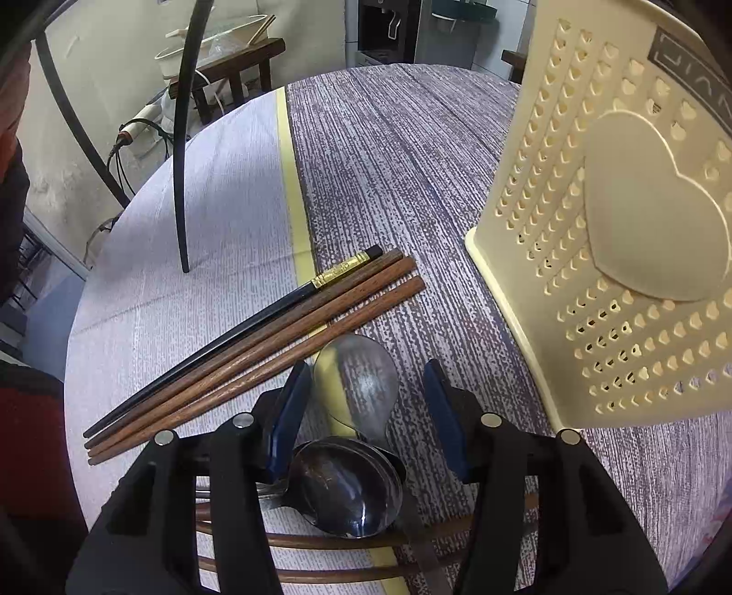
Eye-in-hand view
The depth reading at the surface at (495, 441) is 6.4 centimetres.
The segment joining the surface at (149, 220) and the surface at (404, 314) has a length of 20.9 centimetres.
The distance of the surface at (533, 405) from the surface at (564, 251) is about 7.9 centimetres.
